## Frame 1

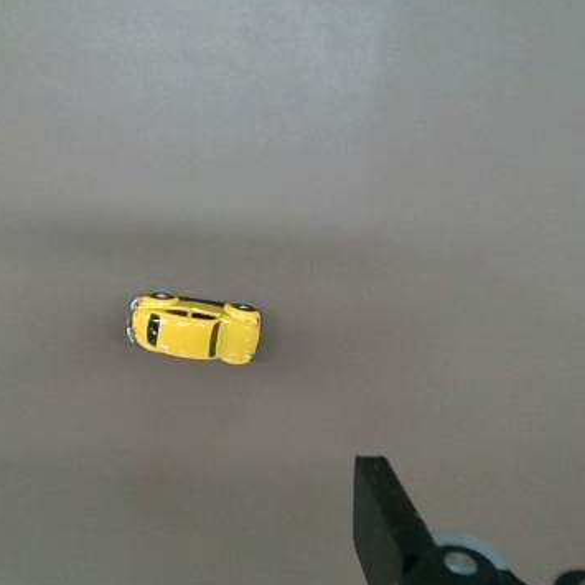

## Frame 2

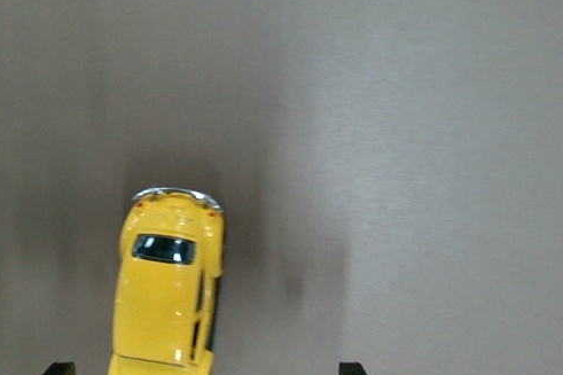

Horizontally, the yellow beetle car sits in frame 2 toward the left.
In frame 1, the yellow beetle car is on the left.
